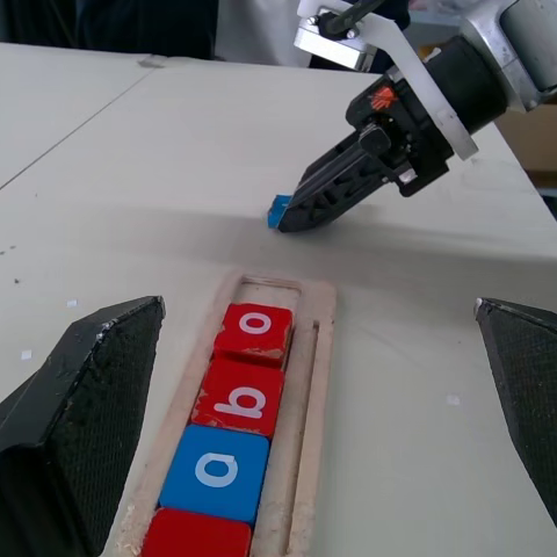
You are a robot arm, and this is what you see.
<question>The small blue square block near (217, 467) width? Roughly is fine. Use a full sentence.</question>
<answer>From the image, the width of the small blue square block near (217, 467) is estimated at 32 millimeters.</answer>
<question>For this image, determine the depth of the small blue square block near (217, 467). Roughly is fine. Use a full sentence.</question>
<answer>The distance between the lens and the small blue square block near (217, 467) is 155 millimeters.</answer>
